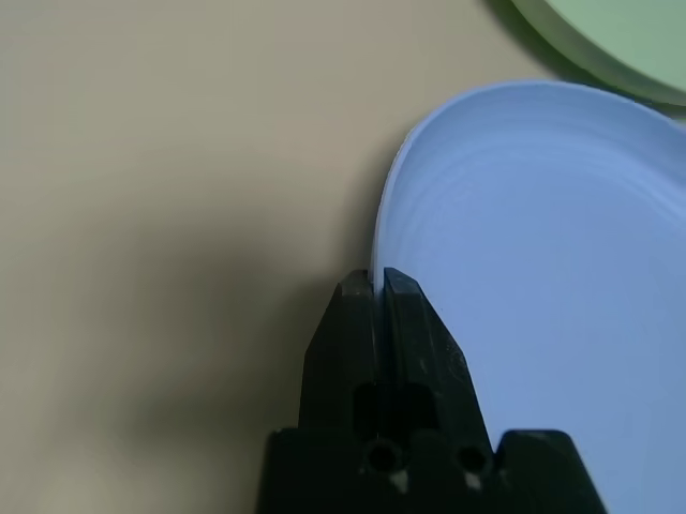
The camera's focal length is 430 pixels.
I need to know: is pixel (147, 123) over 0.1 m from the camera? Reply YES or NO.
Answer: YES
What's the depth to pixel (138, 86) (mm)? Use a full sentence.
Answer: The distance from the camera to pixel (138, 86) is 152 mm.
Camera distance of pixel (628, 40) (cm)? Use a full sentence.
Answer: From the lens, pixel (628, 40) is about 21.1 cm away.
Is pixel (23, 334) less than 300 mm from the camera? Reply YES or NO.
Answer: YES
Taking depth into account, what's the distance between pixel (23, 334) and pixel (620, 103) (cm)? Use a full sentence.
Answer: The Euclidean distance from pixel (23, 334) to pixel (620, 103) measures 21.9 cm.
